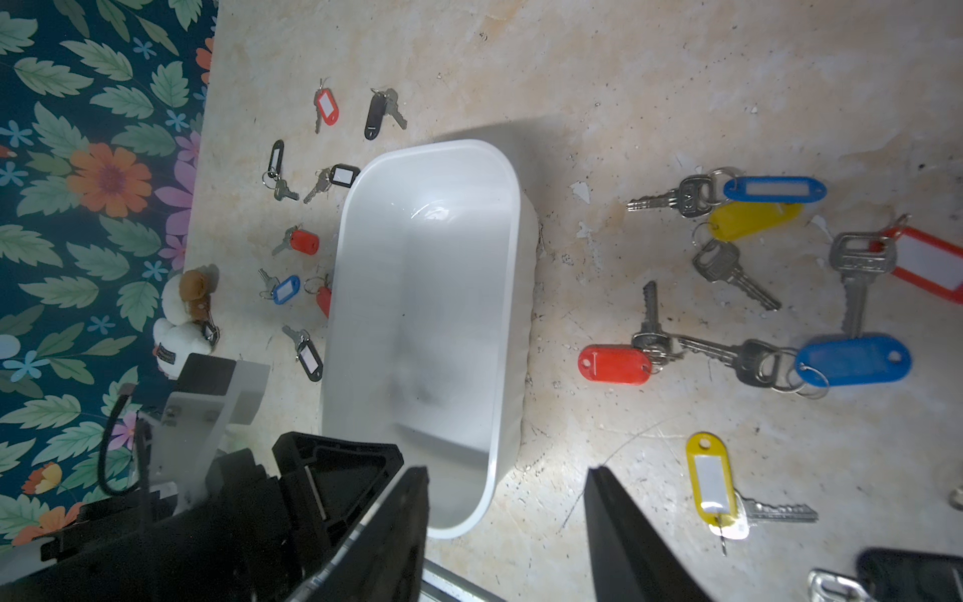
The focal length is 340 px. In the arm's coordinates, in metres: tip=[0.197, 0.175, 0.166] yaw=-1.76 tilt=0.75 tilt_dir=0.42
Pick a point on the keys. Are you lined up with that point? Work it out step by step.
Keys: at (735, 274)
Spot straight below the gripper: (601, 402)
Error right in the picture ≈ 0.082 m
Error up in the picture ≈ 0.078 m
Picture right, in the arm's axes = (cos(yaw), sin(yaw)) = (cos(-1.76), sin(-1.76)) = (-0.188, -0.982)
Picture up, in the arm's axes = (-sin(yaw), cos(yaw)) = (0.982, -0.188)
Move = error right · picture right + error up · picture up = 0.082 · (-0.188, -0.982) + 0.078 · (0.982, -0.188) = (0.061, -0.095) m
Goal = tip + move = (0.197, 0.175) + (0.061, -0.095) = (0.258, 0.080) m
Length of the move = √(0.061² + (-0.095)²) = 0.113 m
Lined up (within 0.02 m)? 0.113 ≥ 0.02, so no
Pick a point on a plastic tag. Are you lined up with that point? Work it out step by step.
Plastic tag: at (615, 365)
Spot straight below the gripper: (601, 402)
Error right in the picture ≈ 0.011 m
Error up in the picture ≈ 0.023 m
Picture right, in the arm's axes = (cos(yaw), sin(yaw)) = (cos(-1.76), sin(-1.76)) = (-0.188, -0.982)
Picture up, in the arm's axes = (-sin(yaw), cos(yaw)) = (0.982, -0.188)
Move = error right · picture right + error up · picture up = 0.011 · (-0.188, -0.982) + 0.023 · (0.982, -0.188) = (0.021, -0.015) m
Goal = tip + move = (0.197, 0.175) + (0.021, -0.015) = (0.218, 0.160) m
Length of the move = √(0.021² + (-0.015)²) = 0.026 m
Lined up (within 0.02 m)? 0.026 ≥ 0.02, so no
